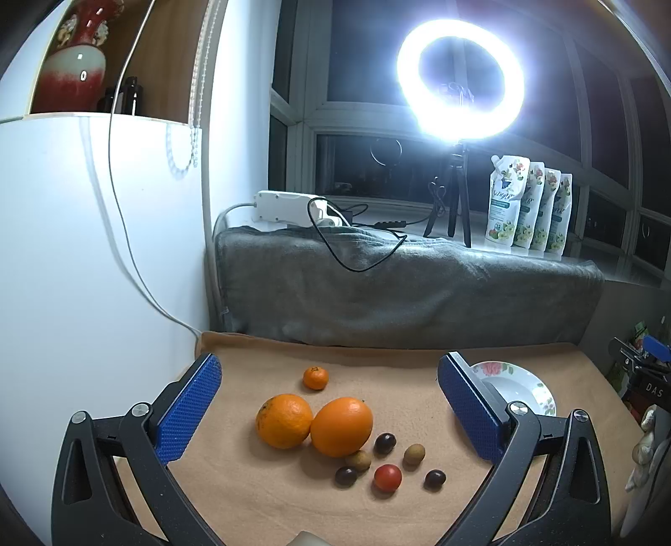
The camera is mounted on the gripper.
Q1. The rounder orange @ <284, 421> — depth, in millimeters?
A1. 251 mm.

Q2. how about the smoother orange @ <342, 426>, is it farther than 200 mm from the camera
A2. Yes.

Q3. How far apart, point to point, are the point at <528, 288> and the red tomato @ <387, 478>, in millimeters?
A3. 390 mm.

